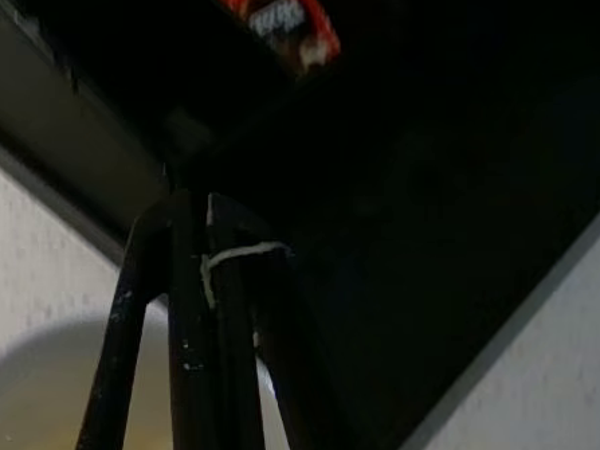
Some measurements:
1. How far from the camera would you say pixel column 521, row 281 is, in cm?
39.4 cm
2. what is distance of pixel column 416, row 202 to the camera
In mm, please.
415 mm
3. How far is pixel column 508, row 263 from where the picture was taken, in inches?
15.9 in
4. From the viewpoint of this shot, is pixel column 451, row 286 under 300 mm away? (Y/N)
N
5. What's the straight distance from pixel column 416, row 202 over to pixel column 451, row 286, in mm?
47 mm
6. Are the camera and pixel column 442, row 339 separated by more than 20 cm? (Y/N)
Y
